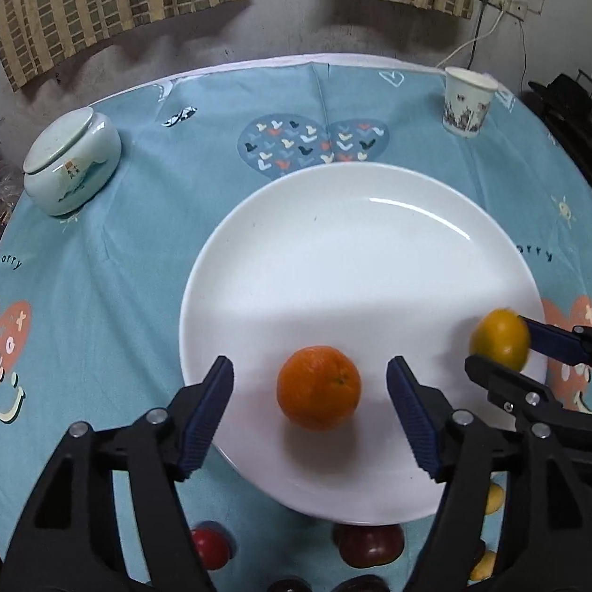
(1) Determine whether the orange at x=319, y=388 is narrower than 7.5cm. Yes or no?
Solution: yes
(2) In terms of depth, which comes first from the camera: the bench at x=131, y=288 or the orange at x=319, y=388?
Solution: the orange
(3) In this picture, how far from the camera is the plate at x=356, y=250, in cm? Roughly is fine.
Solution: about 22cm
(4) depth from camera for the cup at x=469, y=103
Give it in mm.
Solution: about 257mm
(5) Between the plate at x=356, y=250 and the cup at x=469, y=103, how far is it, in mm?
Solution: about 253mm
